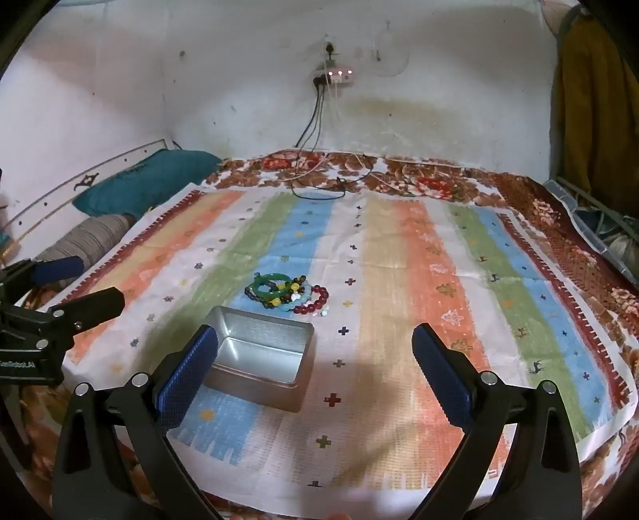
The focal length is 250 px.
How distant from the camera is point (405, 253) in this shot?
1.715 feet

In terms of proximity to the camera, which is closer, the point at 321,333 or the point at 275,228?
the point at 321,333

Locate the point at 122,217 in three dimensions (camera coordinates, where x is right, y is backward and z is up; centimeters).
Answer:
(-66.0, -61.8, 14.6)

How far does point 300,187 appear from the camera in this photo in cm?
88.4

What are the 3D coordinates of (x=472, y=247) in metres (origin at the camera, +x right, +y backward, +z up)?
(0.401, -0.551, 0.035)

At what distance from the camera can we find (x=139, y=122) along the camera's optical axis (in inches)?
34.81

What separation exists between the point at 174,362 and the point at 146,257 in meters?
0.609

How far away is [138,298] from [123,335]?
0.104 meters

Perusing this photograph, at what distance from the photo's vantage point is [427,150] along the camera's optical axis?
951 millimetres

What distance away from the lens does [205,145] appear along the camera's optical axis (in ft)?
3.700

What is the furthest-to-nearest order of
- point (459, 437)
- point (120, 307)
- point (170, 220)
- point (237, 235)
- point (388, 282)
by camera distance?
point (170, 220) → point (237, 235) → point (388, 282) → point (459, 437) → point (120, 307)

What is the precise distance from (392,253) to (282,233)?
0.899ft

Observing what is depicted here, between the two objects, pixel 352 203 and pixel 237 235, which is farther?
pixel 352 203

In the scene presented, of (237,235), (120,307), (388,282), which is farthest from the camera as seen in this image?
(237,235)

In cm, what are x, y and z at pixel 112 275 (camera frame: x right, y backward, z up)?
(-52.7, -46.0, -3.6)

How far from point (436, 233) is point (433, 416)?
19.38 inches

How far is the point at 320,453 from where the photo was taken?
0.658 feet

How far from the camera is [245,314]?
0.310m

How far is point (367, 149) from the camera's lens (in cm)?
101.1

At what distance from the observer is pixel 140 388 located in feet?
0.190

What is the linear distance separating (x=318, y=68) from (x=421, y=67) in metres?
0.451

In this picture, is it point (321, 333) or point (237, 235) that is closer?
point (321, 333)

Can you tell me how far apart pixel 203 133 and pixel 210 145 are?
0.270 ft
